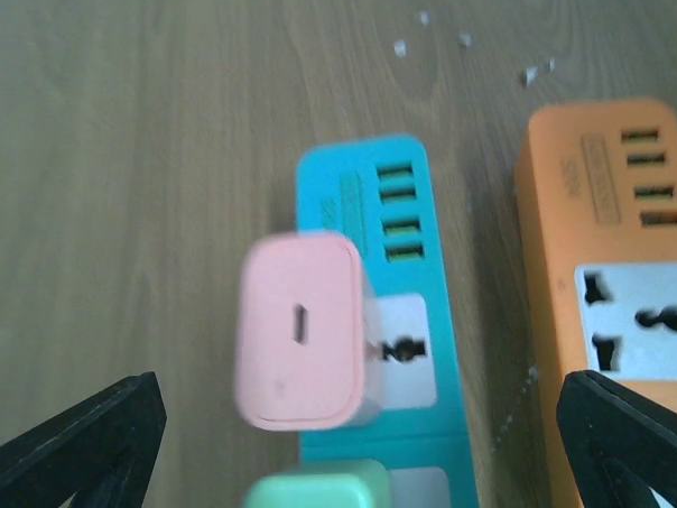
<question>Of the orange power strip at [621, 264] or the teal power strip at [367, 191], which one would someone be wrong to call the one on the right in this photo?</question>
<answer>The teal power strip.</answer>
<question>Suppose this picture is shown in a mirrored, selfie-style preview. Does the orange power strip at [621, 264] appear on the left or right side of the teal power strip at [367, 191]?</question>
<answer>Left.</answer>
